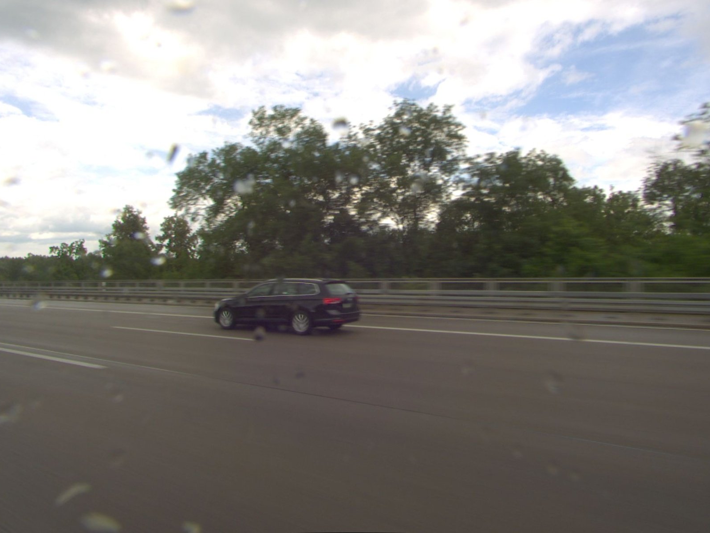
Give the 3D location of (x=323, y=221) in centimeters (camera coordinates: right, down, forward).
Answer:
(-186, -255, 2565)

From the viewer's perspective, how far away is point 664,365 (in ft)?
24.1

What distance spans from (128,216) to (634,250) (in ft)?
208

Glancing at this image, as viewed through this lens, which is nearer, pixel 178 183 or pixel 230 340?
pixel 230 340

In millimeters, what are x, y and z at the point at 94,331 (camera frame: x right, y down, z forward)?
(-7171, 1704, 11857)

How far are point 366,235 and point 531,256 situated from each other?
11.7m

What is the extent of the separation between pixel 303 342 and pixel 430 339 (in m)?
3.08

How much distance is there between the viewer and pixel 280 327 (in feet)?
43.1

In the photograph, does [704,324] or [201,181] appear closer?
[704,324]

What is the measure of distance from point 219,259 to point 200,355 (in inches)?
1125

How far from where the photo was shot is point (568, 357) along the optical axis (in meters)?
8.09

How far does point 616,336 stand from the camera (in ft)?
35.8

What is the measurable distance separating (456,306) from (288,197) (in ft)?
38.9

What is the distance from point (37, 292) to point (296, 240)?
83.0 ft

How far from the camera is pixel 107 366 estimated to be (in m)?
7.13

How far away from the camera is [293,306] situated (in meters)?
11.7

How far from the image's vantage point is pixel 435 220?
148ft

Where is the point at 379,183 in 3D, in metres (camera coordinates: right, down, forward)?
(1.52, -4.92, 27.11)

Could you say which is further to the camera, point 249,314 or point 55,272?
point 55,272

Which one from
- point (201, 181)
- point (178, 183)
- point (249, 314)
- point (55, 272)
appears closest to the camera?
point (249, 314)

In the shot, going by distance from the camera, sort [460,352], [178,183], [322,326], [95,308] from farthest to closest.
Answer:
[178,183]
[95,308]
[322,326]
[460,352]

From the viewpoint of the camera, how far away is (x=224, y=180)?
3951 cm

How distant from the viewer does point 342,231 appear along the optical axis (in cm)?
2659
